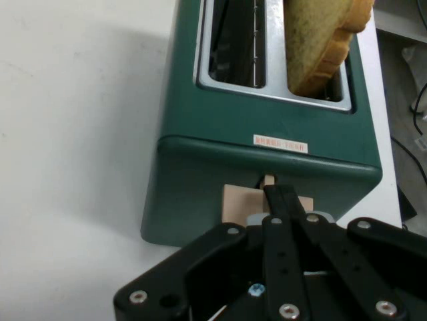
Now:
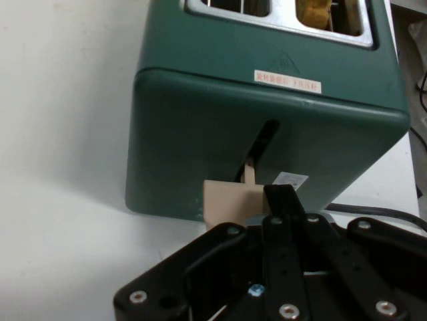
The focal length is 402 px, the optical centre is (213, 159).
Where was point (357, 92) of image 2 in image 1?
[337, 151]
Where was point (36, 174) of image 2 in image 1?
[62, 209]
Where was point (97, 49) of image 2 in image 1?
[113, 94]
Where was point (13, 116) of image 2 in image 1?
[41, 157]
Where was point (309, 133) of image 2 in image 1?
[299, 183]
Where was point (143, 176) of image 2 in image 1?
[159, 214]
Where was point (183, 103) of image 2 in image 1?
[197, 162]
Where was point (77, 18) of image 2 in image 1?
[96, 65]
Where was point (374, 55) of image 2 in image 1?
[352, 118]
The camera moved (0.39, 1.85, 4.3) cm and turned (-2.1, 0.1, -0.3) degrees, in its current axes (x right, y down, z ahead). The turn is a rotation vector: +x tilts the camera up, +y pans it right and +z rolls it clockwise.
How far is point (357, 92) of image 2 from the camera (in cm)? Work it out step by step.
In image 1: (337, 151)
Lens distortion: small
Without the rotation = (337, 151) rotated by (2.1, -0.1, 0.3) degrees = (336, 137)
Parallax in y = 137 - 92 = 45 px
Pixels from centre = 137 - 159 = -22 px
Depth = (focal length · move down - pixels from centre · move ahead) / parallax = (402 · 1.85 - (-22) · 4.3) / 45 = (743.7 - (-94.6)) / 45 = 838.3 / 45 = 18.6 cm
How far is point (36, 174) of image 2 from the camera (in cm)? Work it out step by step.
In image 1: (62, 209)
Lens distortion: small
Without the rotation = (62, 209) rotated by (2.1, -0.1, 0.3) degrees = (62, 193)
Parallax in x = 62 - 36 = 26 px
Pixels from centre = 62 - 213 = -151 px
Depth = (focal length · move right - pixels from centre · move ahead) / parallax = (402 · 0.39 - (-151) · 4.3) / 26 = (156.78 - (-649.3)) / 26 = 806.08 / 26 = 31.0 cm
